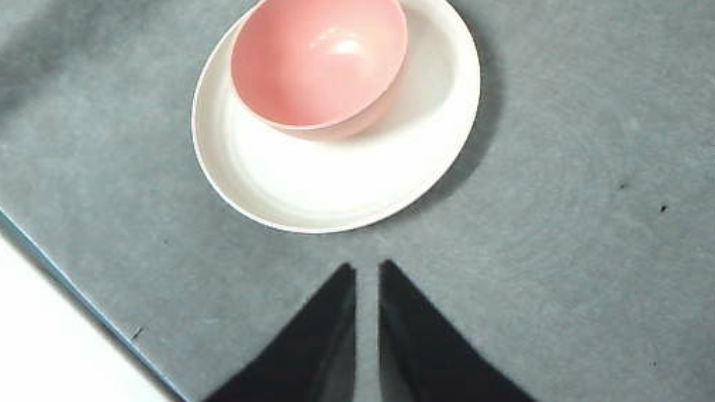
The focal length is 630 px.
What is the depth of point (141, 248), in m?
0.438
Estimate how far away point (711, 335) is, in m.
0.335
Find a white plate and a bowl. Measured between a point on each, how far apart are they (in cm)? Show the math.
White plate: pixel (292, 183), depth: about 42.7 cm
Bowl: pixel (320, 45), depth: about 45.5 cm
Difference in the image plane: about 9.8 cm
Depth difference = 45.5 - 42.7 = 2.8 cm
Straight-line distance = sqrt(difference in the image plane^2 + depth difference^2) = sqrt(9.8^2 + 2.8^2) = 10.2 cm
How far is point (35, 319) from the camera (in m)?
0.432
